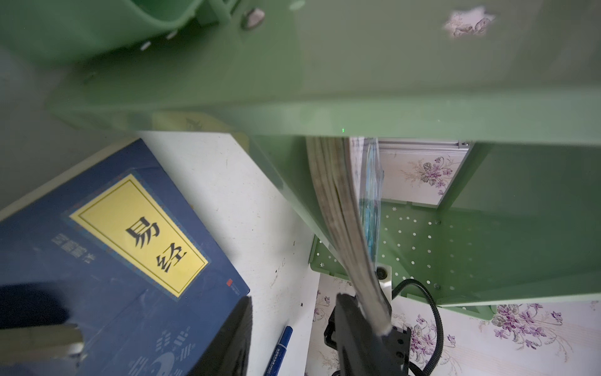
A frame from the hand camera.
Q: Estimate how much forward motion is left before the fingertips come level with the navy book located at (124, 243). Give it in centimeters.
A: 3.3
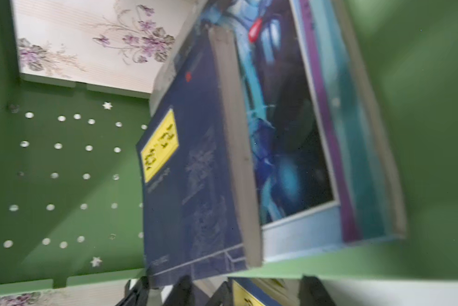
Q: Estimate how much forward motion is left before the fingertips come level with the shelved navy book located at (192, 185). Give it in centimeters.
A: 10.0
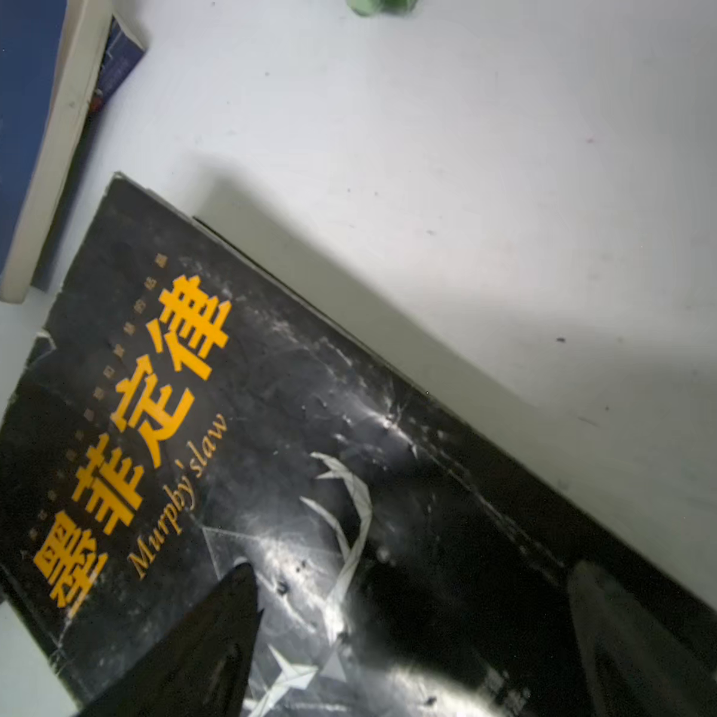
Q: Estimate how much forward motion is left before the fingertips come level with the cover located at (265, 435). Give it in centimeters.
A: 3.5
